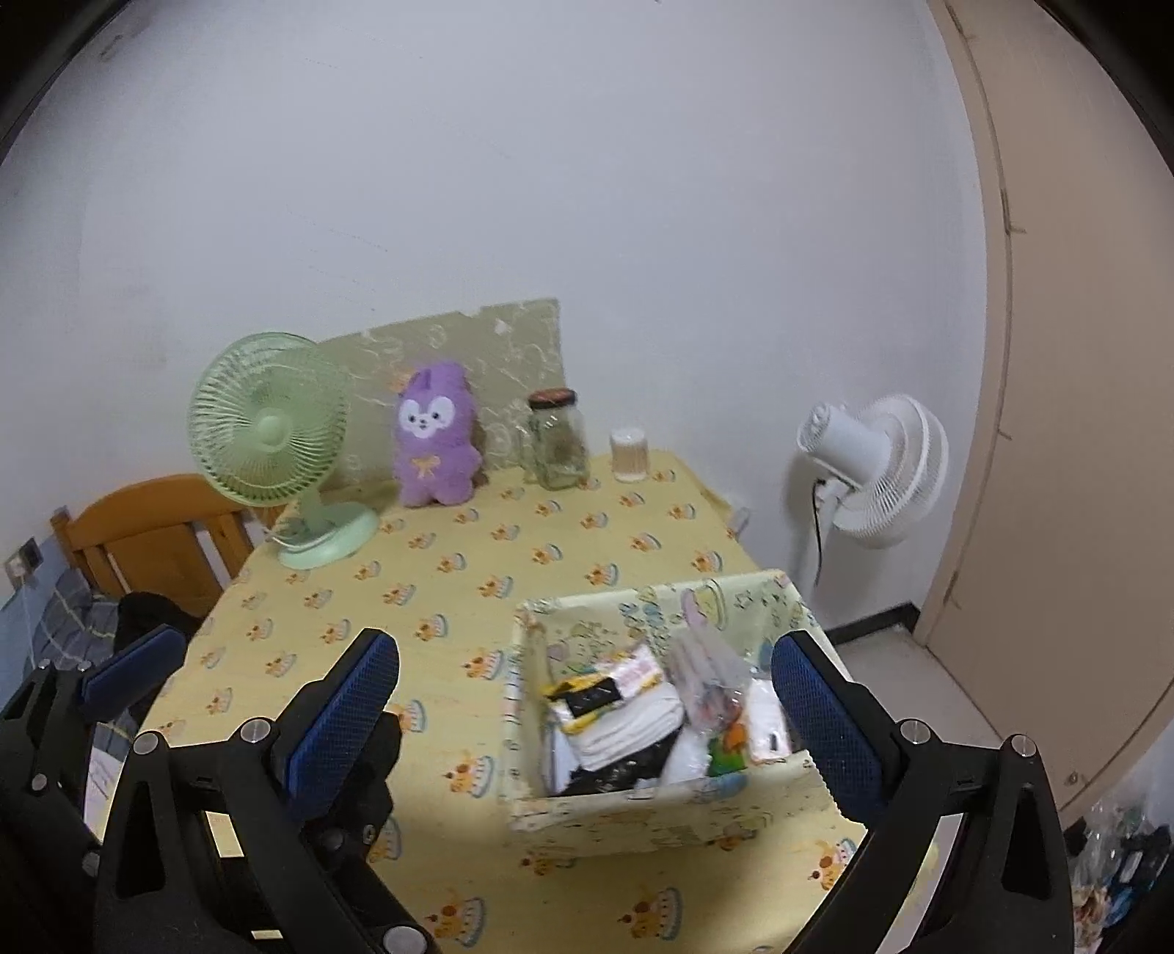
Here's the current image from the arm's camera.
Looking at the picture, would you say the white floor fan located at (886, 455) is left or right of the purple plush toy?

right

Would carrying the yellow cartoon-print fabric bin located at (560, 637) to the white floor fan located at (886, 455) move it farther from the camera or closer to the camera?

farther

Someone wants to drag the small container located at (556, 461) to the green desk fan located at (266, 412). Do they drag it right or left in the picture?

left

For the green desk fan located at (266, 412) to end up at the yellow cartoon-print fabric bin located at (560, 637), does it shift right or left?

right

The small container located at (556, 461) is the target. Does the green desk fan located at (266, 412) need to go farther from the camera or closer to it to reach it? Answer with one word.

farther

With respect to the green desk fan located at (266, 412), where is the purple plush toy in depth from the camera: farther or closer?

farther

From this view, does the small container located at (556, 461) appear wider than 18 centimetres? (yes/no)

no

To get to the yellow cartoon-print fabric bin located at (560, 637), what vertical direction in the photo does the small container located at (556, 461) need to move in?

down

